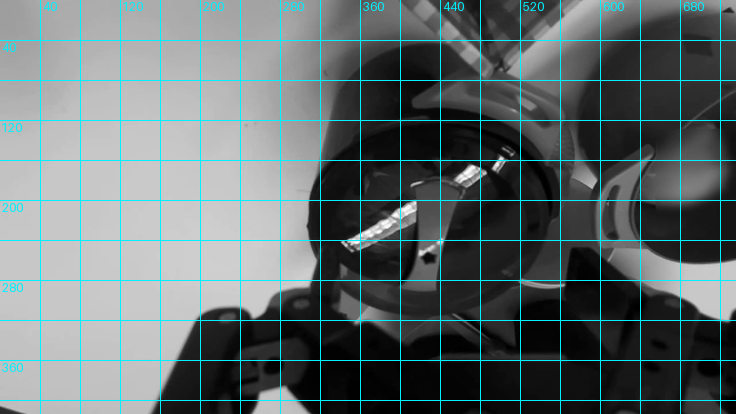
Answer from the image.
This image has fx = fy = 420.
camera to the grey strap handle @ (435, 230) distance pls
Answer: 7.1 inches.
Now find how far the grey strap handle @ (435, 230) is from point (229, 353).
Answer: 4.2 inches.
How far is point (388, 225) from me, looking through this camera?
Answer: 7.3 inches.
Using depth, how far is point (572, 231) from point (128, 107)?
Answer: 11.0 inches.
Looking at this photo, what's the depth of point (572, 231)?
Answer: 10.1 inches.
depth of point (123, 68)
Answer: 9.5 inches.
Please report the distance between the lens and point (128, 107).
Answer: 10.1 inches.
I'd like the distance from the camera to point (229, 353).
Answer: 3.8 inches.
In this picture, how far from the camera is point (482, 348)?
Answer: 13.8 inches.
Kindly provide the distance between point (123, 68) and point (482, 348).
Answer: 12.8 inches.
